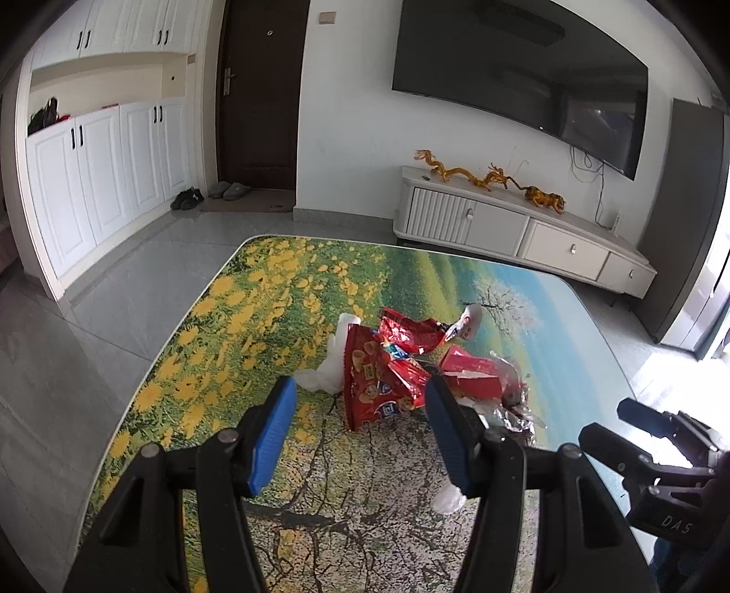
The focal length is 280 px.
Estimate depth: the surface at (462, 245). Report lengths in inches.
Its depth is about 50.2 inches.
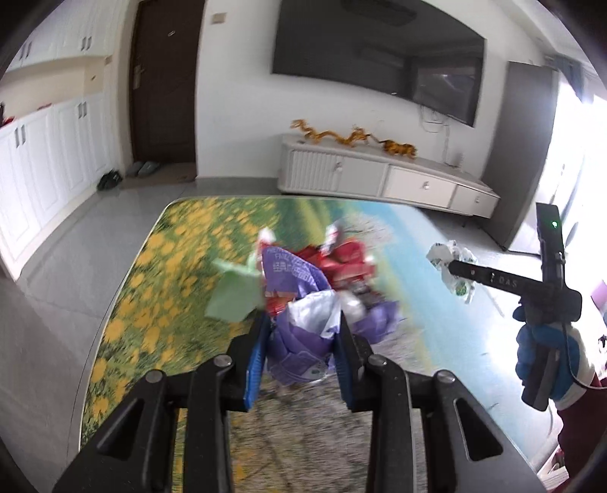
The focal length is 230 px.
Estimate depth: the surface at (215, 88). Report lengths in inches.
Its depth is about 45.0 inches.
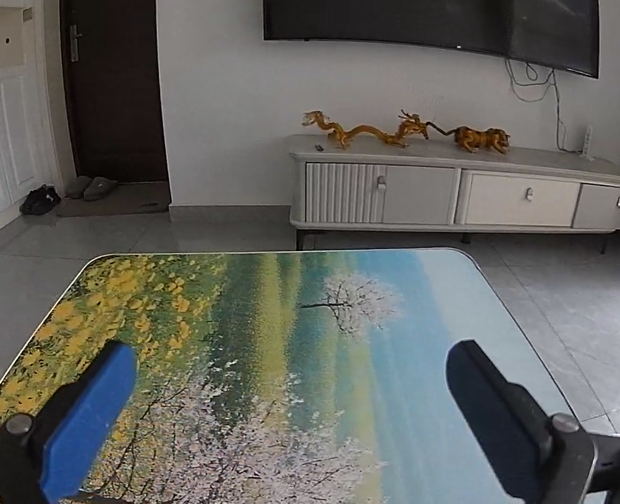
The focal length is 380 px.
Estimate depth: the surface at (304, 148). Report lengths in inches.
Its depth is about 53.2 inches.
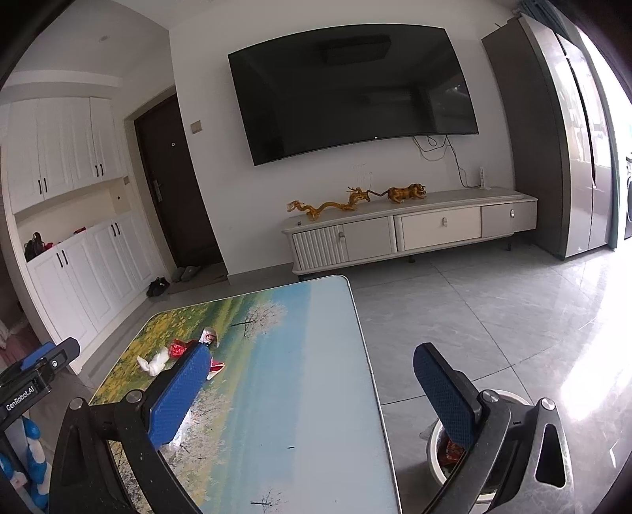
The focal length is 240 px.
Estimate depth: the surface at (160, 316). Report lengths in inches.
Its depth is about 24.0 inches.
